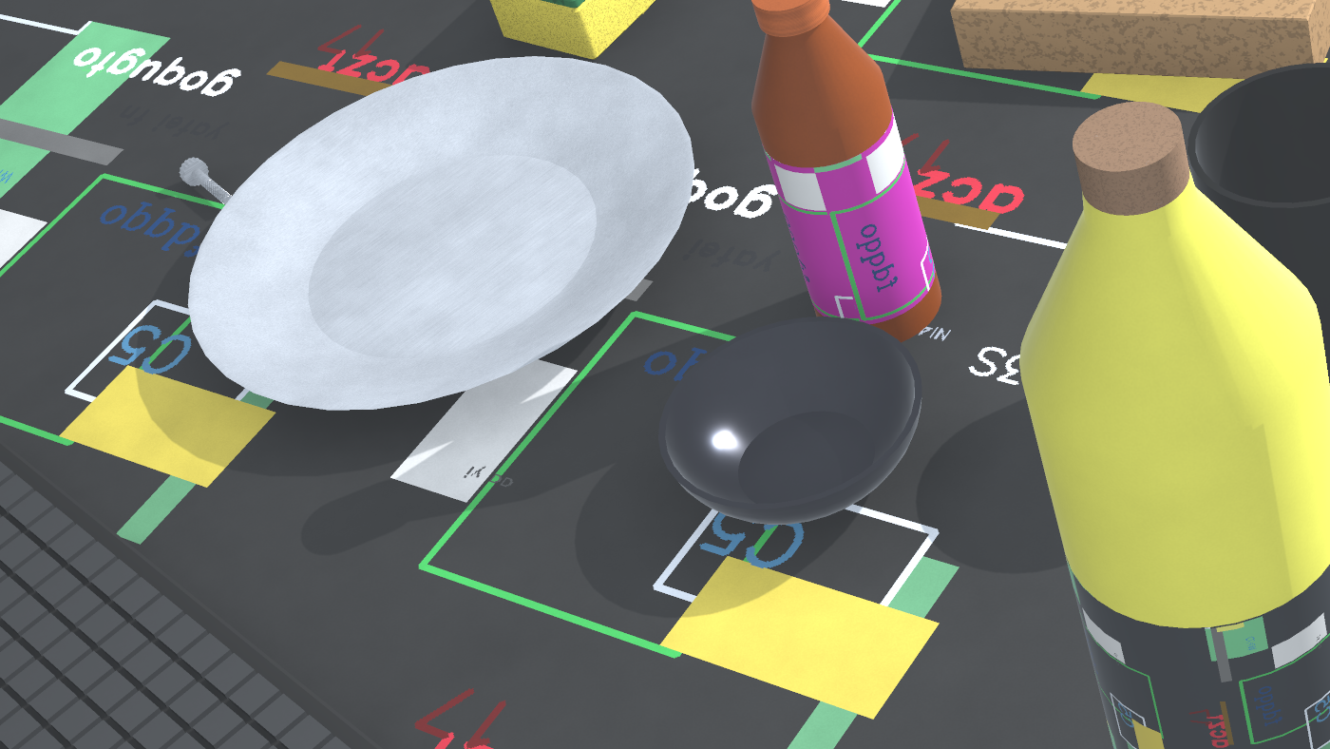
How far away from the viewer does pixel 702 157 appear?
1.293 m

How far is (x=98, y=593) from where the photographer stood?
1.158 metres

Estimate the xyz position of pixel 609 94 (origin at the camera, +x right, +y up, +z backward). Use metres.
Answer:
(-0.028, 0.140, -1.318)

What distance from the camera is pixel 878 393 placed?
1.117m

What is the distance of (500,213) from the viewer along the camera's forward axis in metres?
1.298

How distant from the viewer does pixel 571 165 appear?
1309mm

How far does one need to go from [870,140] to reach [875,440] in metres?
0.126

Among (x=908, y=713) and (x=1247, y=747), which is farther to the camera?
(x=908, y=713)

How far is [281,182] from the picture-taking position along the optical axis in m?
1.342

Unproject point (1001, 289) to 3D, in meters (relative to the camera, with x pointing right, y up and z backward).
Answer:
(0.149, 0.038, -1.163)

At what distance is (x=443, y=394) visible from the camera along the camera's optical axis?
3.860 ft

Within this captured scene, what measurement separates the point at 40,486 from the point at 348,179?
233mm

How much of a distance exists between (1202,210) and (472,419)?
1.718ft

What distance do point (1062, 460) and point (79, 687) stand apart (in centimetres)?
51.0

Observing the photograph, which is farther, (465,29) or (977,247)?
(465,29)

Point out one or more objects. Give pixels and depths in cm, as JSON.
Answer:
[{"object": "plate", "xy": [441, 233], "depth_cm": 129.9}, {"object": "bolt", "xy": [199, 176], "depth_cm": 138.3}]

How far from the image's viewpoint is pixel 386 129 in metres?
1.357

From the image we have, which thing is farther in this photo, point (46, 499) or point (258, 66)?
point (258, 66)
